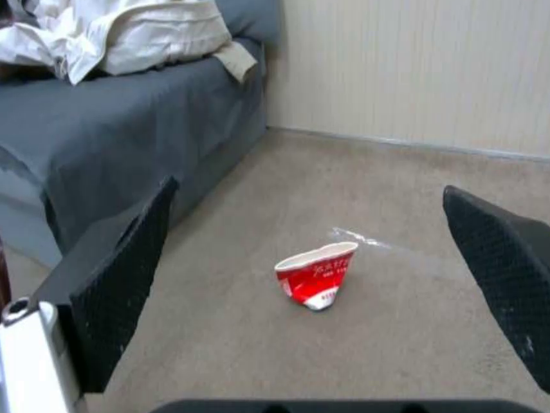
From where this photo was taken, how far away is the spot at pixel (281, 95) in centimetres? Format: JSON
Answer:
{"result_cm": 120.5}
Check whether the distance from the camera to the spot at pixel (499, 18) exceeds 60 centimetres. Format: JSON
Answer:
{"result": true}
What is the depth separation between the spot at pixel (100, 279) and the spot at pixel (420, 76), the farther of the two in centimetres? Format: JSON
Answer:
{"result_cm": 88.3}
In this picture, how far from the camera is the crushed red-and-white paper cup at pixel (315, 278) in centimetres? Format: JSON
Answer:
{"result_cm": 61.9}
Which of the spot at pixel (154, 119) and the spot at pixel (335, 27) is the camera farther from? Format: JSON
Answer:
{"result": "spot at pixel (335, 27)"}
